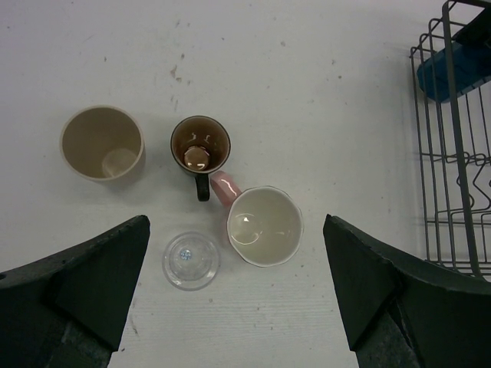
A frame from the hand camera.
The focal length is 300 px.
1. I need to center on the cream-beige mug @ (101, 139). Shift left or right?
Left, no doubt.
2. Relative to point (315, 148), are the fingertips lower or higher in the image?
In the image, the fingertips appear lower than point (315, 148).
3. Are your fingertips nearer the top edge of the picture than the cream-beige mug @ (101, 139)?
No.
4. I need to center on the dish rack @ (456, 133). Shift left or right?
Right, no doubt.
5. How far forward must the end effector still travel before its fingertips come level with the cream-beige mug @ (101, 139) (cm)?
It's 19.7 cm.
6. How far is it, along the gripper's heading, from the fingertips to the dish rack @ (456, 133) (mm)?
Roughly 239 mm.
